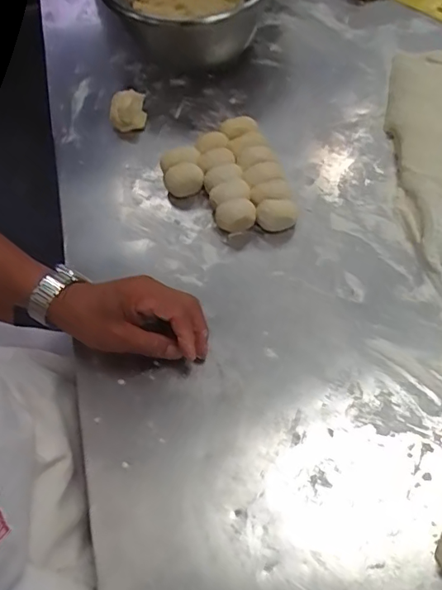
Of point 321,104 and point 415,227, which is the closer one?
point 415,227

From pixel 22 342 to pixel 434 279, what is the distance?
48.0cm

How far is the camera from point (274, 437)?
0.476 metres

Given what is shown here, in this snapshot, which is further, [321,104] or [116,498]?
[321,104]

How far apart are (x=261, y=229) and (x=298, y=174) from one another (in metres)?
0.105

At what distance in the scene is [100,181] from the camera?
0.662 meters

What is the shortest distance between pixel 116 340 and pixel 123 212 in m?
0.223

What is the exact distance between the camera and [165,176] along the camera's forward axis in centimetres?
63.5

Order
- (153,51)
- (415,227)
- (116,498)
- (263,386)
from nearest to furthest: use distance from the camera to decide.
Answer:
(116,498)
(263,386)
(415,227)
(153,51)

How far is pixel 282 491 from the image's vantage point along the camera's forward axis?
44.7 centimetres

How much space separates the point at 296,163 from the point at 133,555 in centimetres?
50.4

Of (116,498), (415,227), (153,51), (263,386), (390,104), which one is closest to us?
(116,498)

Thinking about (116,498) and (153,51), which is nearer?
(116,498)

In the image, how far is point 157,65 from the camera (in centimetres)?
77.2

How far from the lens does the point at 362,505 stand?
0.437m

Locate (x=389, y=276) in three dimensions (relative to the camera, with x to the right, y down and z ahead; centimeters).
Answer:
(19.0, -2.0, 56.0)

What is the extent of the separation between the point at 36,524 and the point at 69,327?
185mm

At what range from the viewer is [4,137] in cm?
184.8

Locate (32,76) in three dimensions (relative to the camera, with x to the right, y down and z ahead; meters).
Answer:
(-0.682, -0.788, 1.891)

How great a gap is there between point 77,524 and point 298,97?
0.641 m

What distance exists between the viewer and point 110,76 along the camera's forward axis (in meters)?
0.794

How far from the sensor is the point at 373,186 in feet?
2.072

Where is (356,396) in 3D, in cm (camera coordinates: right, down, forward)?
(13.7, 10.3, 49.6)
